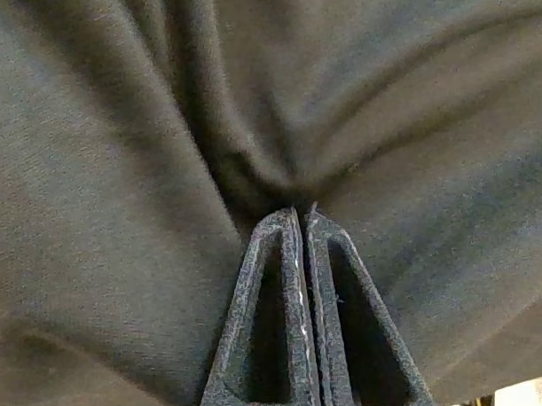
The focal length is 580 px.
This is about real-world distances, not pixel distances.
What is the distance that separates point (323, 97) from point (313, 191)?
0.021 meters

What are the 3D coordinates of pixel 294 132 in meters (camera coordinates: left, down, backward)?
(-0.005, -0.014, -0.115)

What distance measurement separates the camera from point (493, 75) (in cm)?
12.8

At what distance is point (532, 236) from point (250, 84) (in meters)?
0.074

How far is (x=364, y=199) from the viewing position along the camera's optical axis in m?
0.128

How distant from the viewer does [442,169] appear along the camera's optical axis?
13.1 cm

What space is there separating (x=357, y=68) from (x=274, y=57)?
0.054ft

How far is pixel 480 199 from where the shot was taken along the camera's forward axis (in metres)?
0.134

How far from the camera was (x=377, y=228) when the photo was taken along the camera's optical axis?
128mm

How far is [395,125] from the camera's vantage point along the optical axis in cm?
12.4

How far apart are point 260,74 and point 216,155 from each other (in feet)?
0.058

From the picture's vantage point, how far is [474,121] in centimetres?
13.2

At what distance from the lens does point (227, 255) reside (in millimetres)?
116

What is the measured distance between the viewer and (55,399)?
11.8 centimetres

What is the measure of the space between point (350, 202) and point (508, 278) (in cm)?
4.2

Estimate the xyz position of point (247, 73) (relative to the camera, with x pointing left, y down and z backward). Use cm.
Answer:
(0.5, -2.4, -11.0)

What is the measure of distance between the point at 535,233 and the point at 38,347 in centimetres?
11.1

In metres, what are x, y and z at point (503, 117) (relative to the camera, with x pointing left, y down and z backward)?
(-0.052, -0.019, -0.133)
